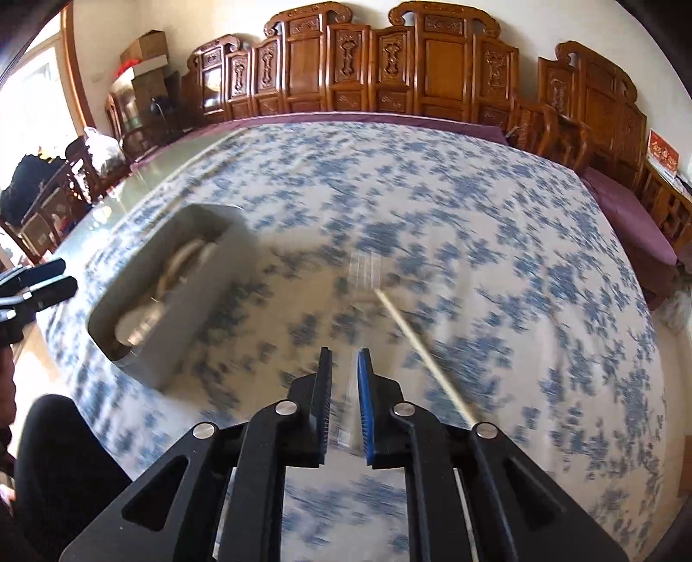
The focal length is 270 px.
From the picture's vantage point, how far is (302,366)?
0.21 metres

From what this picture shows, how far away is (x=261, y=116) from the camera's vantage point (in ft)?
4.08

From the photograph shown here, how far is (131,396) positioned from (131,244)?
11.78 inches

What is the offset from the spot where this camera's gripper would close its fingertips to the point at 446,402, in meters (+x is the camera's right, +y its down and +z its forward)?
(0.075, 0.047, 0.049)

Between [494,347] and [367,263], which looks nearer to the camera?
[494,347]

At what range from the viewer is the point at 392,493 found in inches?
5.52

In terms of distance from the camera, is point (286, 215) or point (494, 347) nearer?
point (494, 347)

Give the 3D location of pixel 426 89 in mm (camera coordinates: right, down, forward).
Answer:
(376, -925, 917)

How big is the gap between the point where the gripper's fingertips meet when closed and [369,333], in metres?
0.10

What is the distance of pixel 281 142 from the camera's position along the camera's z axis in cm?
54.2

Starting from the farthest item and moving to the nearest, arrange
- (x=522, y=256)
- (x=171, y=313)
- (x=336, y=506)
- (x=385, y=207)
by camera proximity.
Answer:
(x=385, y=207), (x=522, y=256), (x=171, y=313), (x=336, y=506)

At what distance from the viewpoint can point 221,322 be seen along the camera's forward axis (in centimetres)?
23.9

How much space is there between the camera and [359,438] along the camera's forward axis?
0.17m

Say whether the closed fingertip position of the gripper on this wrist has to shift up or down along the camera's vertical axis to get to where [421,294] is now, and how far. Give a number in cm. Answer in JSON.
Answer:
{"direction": "up", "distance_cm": 3.4}

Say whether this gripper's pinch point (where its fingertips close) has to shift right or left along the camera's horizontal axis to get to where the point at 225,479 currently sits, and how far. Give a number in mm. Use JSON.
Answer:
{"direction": "left", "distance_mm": 36}

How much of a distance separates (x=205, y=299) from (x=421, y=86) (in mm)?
1268

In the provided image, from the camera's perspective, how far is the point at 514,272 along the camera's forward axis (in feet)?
0.82

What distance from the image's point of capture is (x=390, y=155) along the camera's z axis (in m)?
0.44

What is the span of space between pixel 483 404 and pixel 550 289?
0.533 feet

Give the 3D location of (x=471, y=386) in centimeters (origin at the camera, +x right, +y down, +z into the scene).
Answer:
(9.9, 7.4, 18.3)

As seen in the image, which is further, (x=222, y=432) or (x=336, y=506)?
(x=336, y=506)

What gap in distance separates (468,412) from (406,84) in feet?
4.31

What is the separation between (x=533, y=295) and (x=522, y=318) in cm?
3.9

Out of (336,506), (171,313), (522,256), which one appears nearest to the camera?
(336,506)

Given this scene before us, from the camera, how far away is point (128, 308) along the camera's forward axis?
0.24 metres

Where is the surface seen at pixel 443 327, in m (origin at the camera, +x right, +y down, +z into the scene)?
(0.086, 0.030, 0.219)

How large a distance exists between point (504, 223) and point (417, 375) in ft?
0.81
